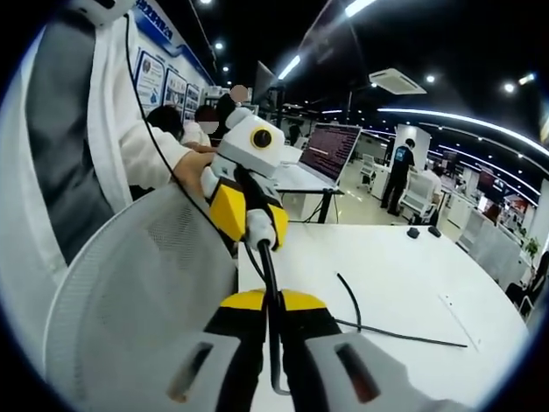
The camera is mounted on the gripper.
What distance is the spot at <264, 231> from the camera at in meters? 0.124
Tell me the distance from the viewpoint to the spot at <203, 245>. Give it in meters. 0.311
Find the depth of the spot at <334, 261>. Give it in meters. 0.492
which is deeper the spot at <291, 113> or the spot at <217, 63> spot at <291, 113>
